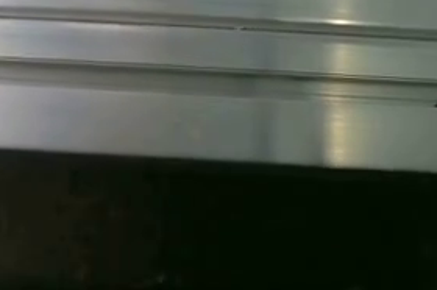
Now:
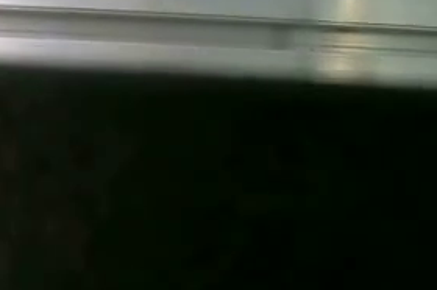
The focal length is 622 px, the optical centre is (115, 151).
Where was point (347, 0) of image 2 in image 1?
[333, 54]
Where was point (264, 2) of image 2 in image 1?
[259, 58]
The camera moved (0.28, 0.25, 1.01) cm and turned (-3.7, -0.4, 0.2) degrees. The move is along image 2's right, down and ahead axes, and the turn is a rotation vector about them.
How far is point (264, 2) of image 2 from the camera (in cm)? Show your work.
Same point in image 1: (259, 58)
Lens distortion: small
Without the rotation = (259, 58) rotated by (3.7, 0.4, -0.2) degrees = (265, 16)
Disparity in y = 16 - 2 = 14 px
Pixels from centre = 16 - 151 = -135 px
Depth = (focal length * move down - pixels from centre * move ahead) / disparity = (622 * 0.25 - (-135) * 1.01) / 14 = (155.5 - (-136.35)) / 14 = 291.85 / 14 = 20.8 cm
